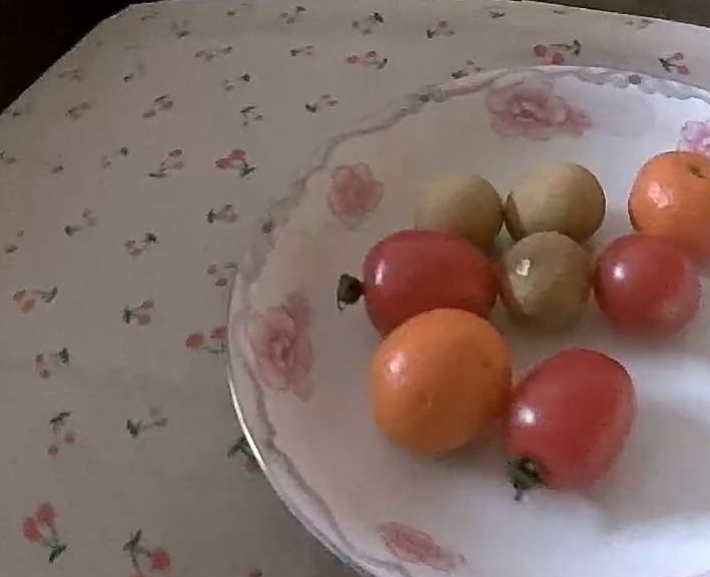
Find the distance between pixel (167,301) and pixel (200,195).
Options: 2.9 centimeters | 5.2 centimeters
5.2 centimeters
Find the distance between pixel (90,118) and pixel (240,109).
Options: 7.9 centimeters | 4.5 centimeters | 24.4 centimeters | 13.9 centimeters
7.9 centimeters
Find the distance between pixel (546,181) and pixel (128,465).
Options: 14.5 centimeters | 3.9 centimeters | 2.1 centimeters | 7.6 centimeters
14.5 centimeters
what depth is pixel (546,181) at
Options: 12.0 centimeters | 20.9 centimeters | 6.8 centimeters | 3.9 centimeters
20.9 centimeters
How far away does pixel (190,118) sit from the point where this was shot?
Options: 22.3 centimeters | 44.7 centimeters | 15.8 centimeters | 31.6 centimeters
31.6 centimeters
